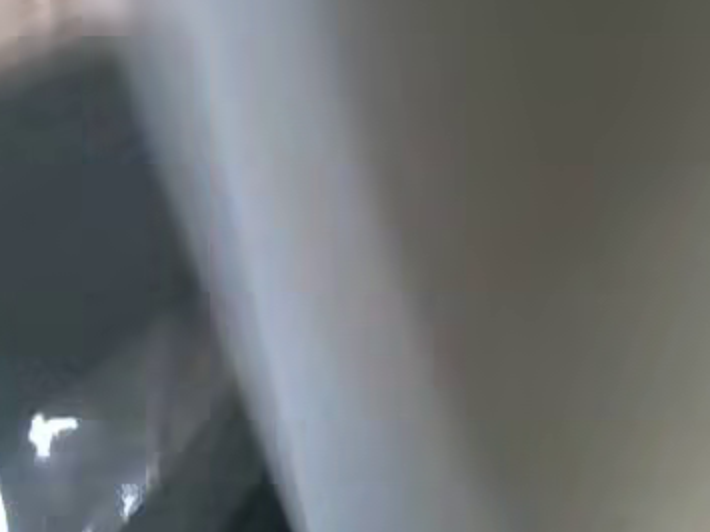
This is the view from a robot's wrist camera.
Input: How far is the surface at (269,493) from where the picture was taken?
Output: approximately 67 mm
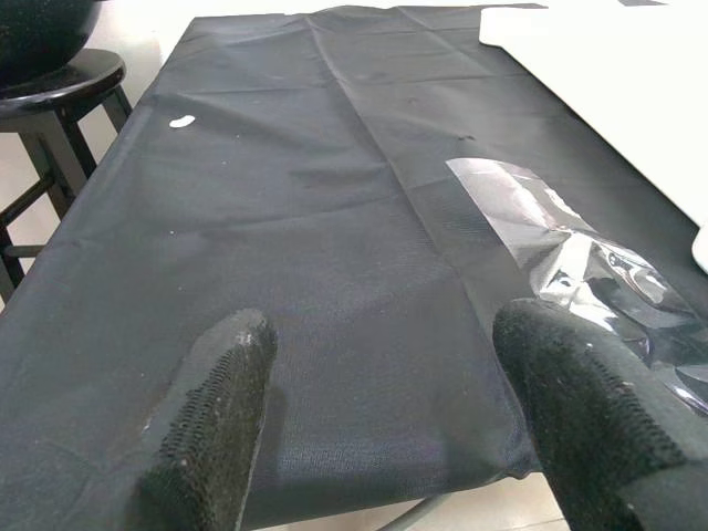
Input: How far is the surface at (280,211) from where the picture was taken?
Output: approximately 268 mm
